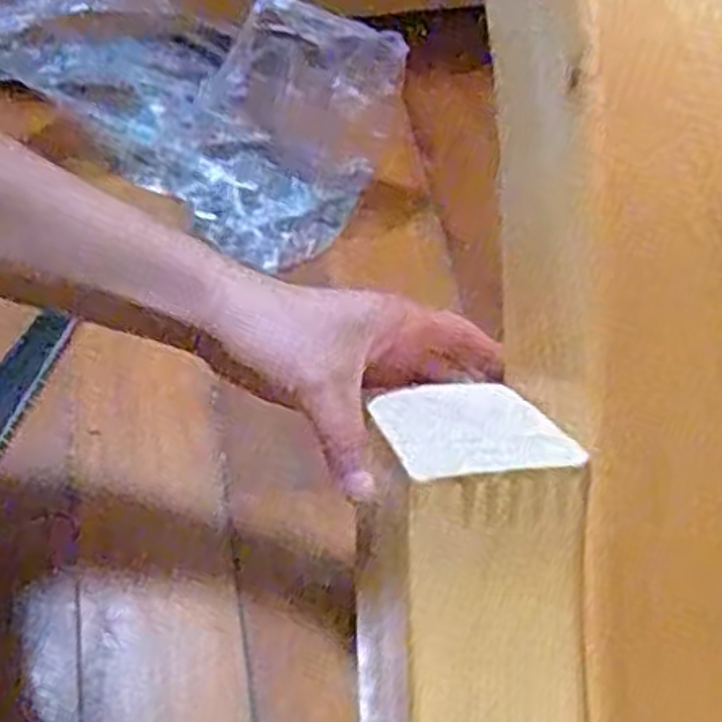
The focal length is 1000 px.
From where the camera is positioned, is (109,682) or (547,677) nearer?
(547,677)

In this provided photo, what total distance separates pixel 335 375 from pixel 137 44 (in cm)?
39.7

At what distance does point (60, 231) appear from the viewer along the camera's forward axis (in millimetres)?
414

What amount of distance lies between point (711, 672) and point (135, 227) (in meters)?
0.474

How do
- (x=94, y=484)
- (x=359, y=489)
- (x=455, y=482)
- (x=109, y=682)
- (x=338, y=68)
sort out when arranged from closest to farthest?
(x=455, y=482), (x=359, y=489), (x=109, y=682), (x=94, y=484), (x=338, y=68)

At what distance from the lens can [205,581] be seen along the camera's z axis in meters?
0.564

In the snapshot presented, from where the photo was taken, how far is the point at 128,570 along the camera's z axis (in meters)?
0.562

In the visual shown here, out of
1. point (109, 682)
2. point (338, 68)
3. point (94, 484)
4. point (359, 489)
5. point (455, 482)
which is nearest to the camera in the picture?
point (455, 482)

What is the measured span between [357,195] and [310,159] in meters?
0.044

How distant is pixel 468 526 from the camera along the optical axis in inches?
14.62

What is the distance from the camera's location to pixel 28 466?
23.36 inches

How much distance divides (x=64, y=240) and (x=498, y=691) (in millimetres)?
254

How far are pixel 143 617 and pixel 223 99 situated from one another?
0.378 meters

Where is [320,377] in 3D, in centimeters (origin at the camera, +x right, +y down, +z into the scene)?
(-1.7, 0.7, 41.8)

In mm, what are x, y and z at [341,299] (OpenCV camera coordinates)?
(-9, -26, 429)

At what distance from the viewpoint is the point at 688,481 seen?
0.682 metres

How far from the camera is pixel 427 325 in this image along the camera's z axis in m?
0.446

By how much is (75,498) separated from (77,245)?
22.2 centimetres

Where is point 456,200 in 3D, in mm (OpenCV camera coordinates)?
(72, -122, 765)

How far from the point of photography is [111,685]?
52.2cm

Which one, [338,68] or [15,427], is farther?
[338,68]

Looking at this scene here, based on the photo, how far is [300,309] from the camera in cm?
42.6
